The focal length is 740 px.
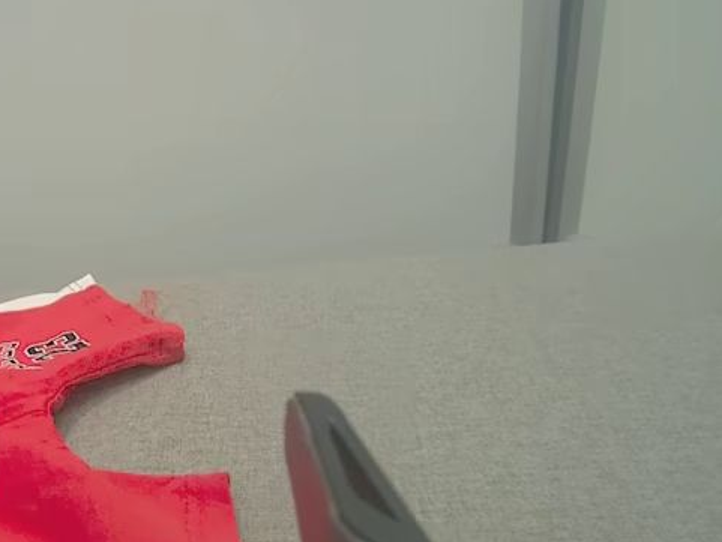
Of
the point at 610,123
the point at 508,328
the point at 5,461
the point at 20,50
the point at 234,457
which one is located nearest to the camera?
the point at 5,461

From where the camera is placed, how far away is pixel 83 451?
0.29m

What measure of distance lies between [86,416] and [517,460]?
0.592 feet

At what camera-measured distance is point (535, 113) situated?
0.76 meters

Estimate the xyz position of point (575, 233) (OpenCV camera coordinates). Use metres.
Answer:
(0.195, -0.032, 0.810)

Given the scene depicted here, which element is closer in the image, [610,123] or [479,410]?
[479,410]

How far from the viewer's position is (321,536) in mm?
86

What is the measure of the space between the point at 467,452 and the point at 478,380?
0.05 metres

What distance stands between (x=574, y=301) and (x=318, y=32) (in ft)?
1.30

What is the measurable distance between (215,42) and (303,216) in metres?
0.19

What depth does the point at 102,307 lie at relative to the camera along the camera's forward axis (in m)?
0.40

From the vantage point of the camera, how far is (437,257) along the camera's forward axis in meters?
0.49

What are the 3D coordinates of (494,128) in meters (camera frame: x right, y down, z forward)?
(0.114, -0.128, 0.763)

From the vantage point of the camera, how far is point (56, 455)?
25.2 cm

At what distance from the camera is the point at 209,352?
374 mm

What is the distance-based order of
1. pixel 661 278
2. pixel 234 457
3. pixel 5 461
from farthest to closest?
pixel 661 278 > pixel 234 457 > pixel 5 461

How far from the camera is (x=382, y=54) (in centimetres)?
72.4

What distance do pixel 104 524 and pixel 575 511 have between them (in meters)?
0.16

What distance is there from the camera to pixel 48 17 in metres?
0.67

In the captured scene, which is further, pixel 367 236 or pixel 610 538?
pixel 367 236

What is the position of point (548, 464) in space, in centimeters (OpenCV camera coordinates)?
(6.5, 7.1, 29.3)

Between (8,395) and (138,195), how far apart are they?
0.49 meters

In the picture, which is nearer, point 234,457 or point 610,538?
point 610,538
